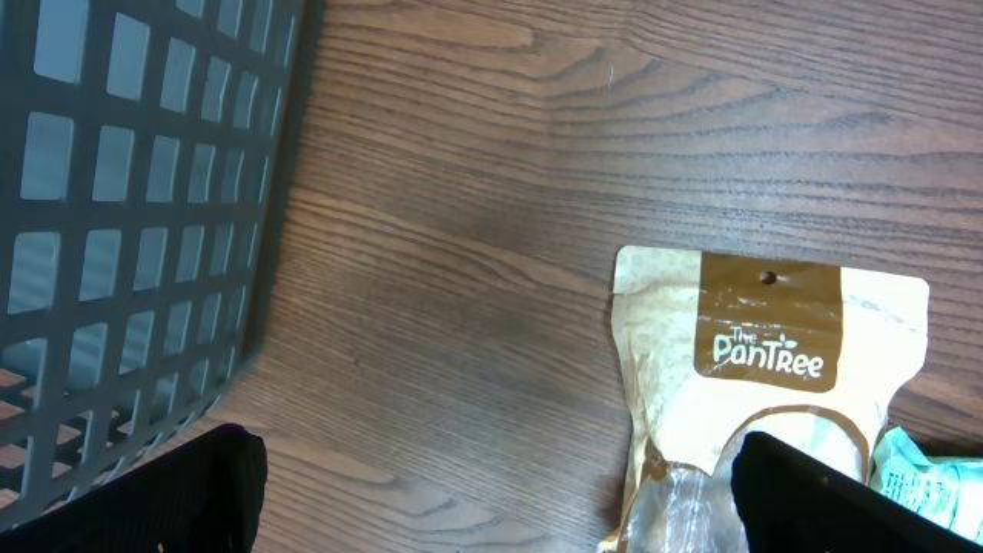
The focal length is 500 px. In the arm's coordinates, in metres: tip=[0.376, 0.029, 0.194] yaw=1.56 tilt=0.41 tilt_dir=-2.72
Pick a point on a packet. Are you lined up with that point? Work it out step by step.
Packet: pixel (773, 346)
Spot straight below the gripper: (554, 308)
Error right in the picture: about 0.110 m
Error up in the picture: about -0.011 m
Picture right, in the arm's axes = (cos(yaw), sin(yaw)) = (cos(1.56), sin(1.56)) = (0.011, 1.000)
Picture up, in the arm's axes = (-sin(yaw), cos(yaw)) = (-1.000, 0.011)
Move = error right * picture right + error up * picture up = 0.110 * (0.011, 1.000) + (-0.011) * (-1.000, 0.011) = (0.012, 0.110) m
New position = tip + move = (0.376, 0.029) + (0.012, 0.110) = (0.388, 0.139) m
Length of the move = sqrt(0.012^2 + 0.110^2) = 0.111 m
Lined up (within 0.02 m)? 0.111 >= 0.02, so no
